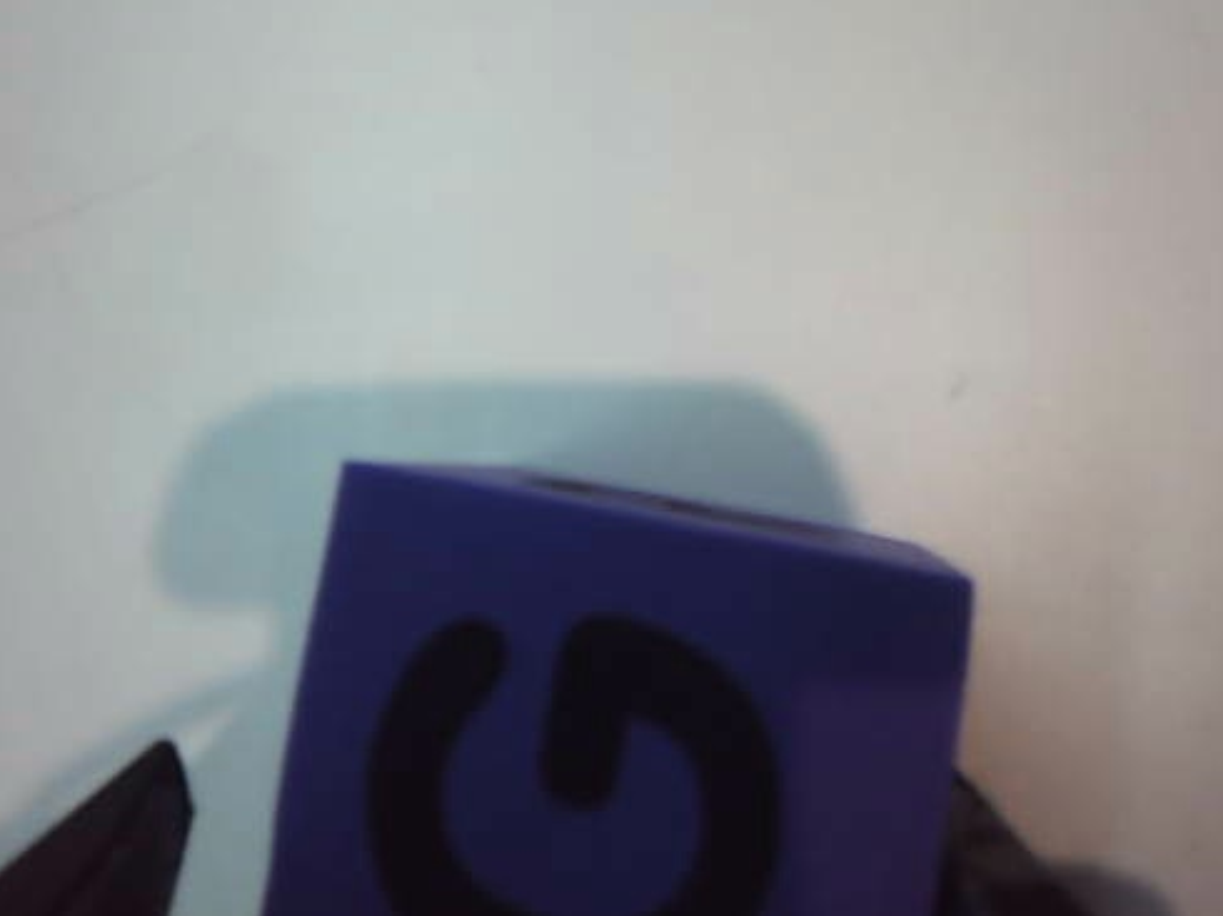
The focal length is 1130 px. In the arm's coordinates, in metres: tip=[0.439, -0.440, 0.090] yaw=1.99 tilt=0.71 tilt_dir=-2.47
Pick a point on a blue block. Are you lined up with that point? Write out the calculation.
Blue block: pixel (590, 707)
Where the gripper would land if lowered straight down: (542, 788)
Error right in the picture ~ 0.007 m
Error up in the picture ~ 0.009 m
Picture right, in the arm's axes = (cos(yaw), sin(yaw)) = (cos(1.99), sin(1.99)) = (-0.407, 0.913)
Picture up, in the arm's axes = (-sin(yaw), cos(yaw)) = (-0.913, -0.407)
Move = error right * picture right + error up * picture up = 0.007 * (-0.407, 0.913) + 0.009 * (-0.913, -0.407) = (-0.011, 0.003) m
Target = tip + move = (0.439, -0.440) + (-0.011, 0.003) = (0.428, -0.437) m
Distance to move = sqrt((-0.011)**2 + 0.003**2) = 0.011 m
Lined up (within 0.02 m)? 0.011 < 0.02, so yes
